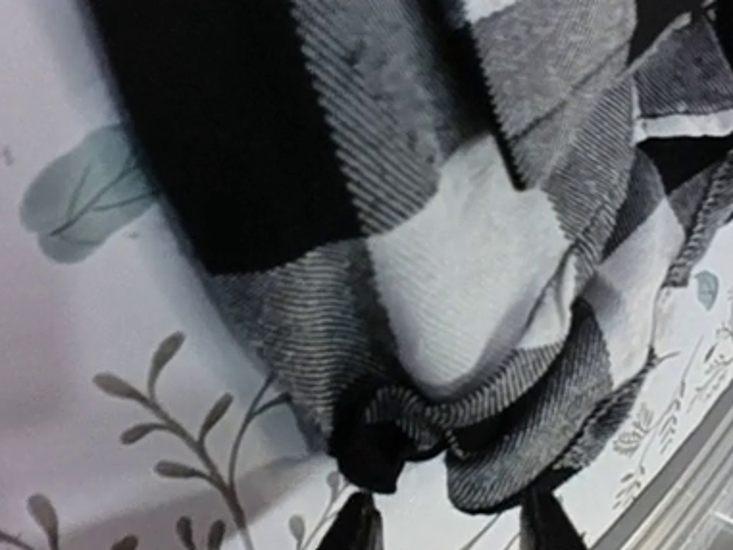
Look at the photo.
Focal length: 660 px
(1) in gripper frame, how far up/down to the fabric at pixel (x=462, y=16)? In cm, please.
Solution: 7.1 centimetres up
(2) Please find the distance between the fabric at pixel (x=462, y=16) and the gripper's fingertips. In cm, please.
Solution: Around 7.4 centimetres
